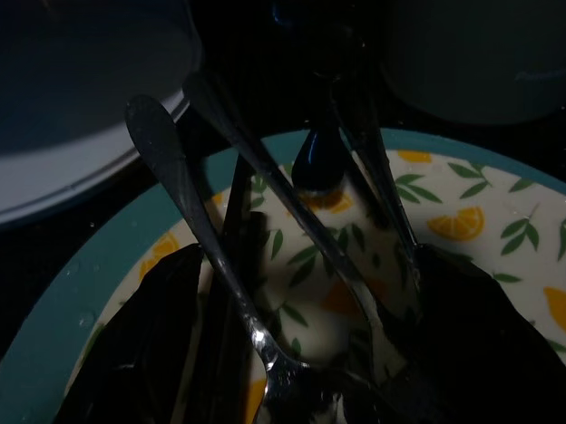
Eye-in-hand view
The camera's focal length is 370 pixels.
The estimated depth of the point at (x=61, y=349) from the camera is 108 mm.
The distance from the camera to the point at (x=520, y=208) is 125 mm.
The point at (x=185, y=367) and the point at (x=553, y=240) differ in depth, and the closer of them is the point at (x=185, y=367).
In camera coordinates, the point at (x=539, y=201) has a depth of 126 mm.
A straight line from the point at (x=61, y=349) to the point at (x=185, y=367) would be 43 mm long.
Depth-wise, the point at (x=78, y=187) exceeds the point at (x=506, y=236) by 28 mm.
